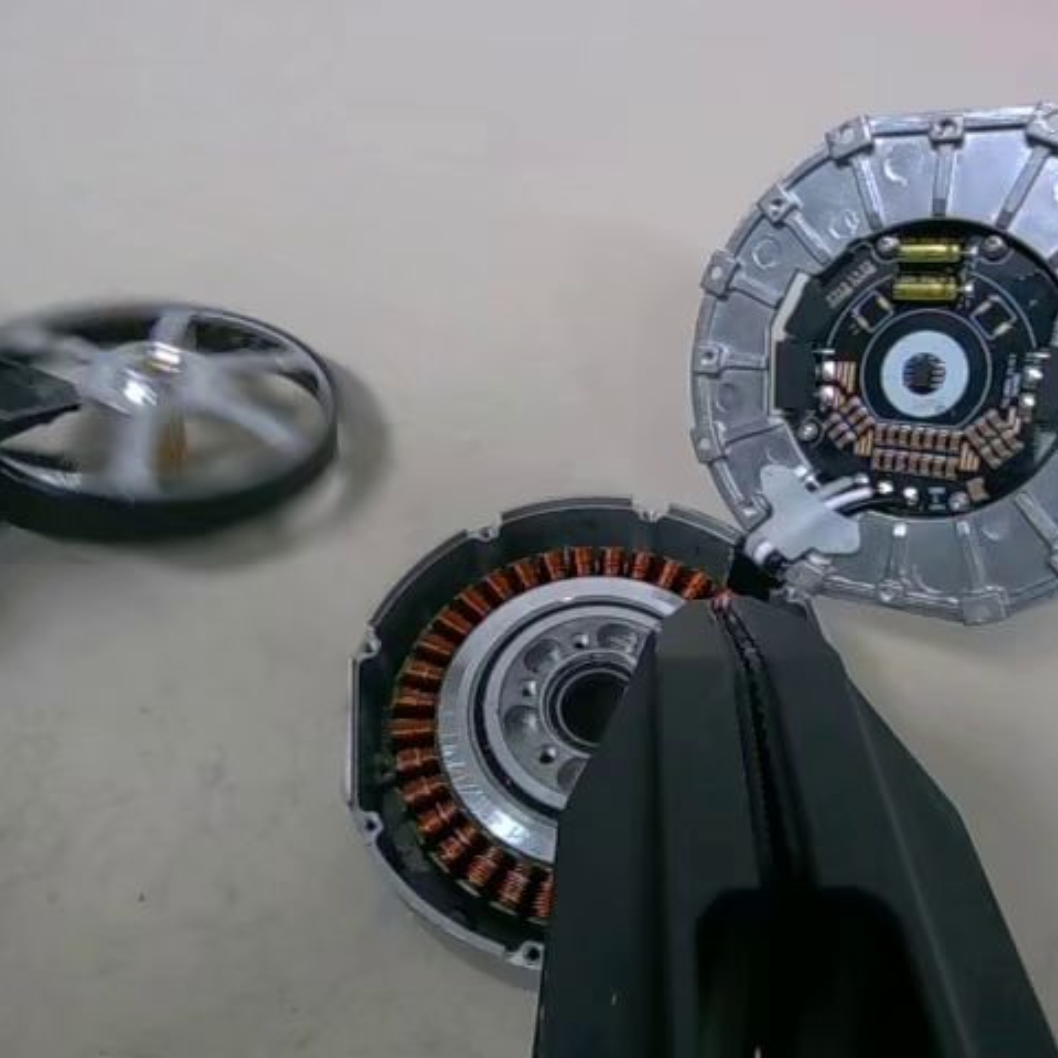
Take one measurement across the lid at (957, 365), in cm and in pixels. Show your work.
Physical size ~ 8.7 cm
Opposite edges: (957, 113), (957, 618)
Size in the image = 618 - 113 = 505 px
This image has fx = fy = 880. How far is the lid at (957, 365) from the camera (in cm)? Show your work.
Distance = focal length * physical size / size in the image = 880 * 8.7 / 505 = 15.2 cm
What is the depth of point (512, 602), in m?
0.174
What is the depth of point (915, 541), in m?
0.162
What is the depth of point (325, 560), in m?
0.202
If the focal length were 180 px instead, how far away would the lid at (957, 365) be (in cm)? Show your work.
Distance = focal length * physical size / size in the image = 180 * 8.7 / 505 = 3.1 cm
